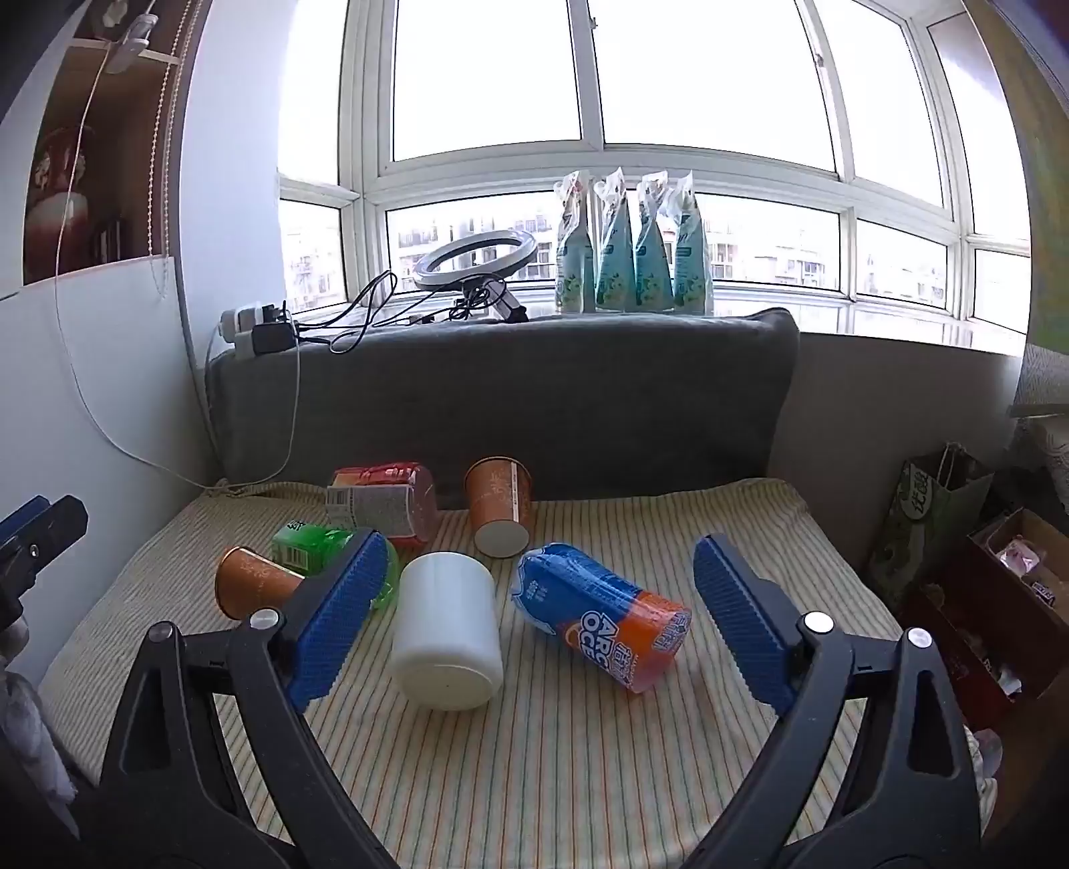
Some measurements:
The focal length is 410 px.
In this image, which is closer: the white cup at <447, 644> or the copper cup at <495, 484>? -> The white cup
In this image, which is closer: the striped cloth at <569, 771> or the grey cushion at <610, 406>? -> The striped cloth
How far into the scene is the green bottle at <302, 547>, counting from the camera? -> Approximately 31.3 cm
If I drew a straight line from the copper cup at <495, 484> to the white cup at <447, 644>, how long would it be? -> Approximately 20.0 cm
